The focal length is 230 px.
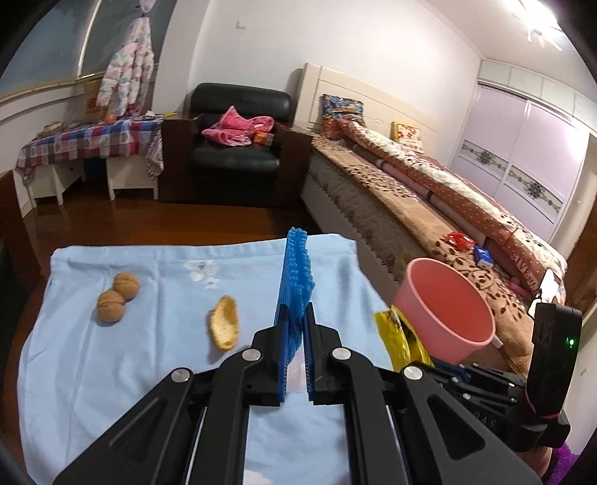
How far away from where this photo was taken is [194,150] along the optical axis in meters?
1.151

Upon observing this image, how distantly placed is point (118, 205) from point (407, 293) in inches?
64.27

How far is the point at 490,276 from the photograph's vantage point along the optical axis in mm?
475

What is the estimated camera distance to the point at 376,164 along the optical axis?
45.64 inches

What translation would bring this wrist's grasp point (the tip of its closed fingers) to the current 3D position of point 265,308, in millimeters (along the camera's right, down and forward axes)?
(-39, 34, 152)

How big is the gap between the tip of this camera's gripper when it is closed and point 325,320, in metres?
0.173

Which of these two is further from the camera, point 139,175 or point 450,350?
point 139,175

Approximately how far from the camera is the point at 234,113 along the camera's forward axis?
134.9 centimetres

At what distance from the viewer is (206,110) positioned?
136.9 centimetres

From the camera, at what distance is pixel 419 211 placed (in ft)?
2.380

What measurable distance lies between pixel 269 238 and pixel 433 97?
96.21 inches

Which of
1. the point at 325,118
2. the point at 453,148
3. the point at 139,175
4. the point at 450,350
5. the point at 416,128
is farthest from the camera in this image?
the point at 453,148

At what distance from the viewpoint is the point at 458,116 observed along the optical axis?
2.025m

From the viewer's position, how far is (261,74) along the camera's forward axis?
57.52 inches

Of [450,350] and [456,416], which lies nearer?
[456,416]

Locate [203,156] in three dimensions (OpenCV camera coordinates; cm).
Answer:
(-54.1, -55.7, 116.4)

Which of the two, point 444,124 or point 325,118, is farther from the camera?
point 444,124

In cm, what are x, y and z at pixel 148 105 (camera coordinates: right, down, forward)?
(-120.5, -120.1, 127.8)

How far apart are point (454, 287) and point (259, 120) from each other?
157.6 centimetres

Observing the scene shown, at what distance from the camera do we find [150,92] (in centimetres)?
121.9

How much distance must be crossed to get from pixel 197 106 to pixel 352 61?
1389 millimetres

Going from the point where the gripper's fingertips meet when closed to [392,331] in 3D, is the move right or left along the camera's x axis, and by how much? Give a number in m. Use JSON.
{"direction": "right", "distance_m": 0.094}

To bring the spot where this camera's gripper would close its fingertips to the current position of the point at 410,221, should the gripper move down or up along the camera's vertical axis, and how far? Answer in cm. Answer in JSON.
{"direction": "up", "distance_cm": 13.9}

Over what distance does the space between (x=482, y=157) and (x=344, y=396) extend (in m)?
3.282

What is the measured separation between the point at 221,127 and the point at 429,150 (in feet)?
7.397

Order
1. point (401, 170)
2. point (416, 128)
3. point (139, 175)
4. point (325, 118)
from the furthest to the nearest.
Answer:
point (416, 128), point (325, 118), point (139, 175), point (401, 170)

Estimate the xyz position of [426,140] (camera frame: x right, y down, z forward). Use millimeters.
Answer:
(1474, -1287, 2084)
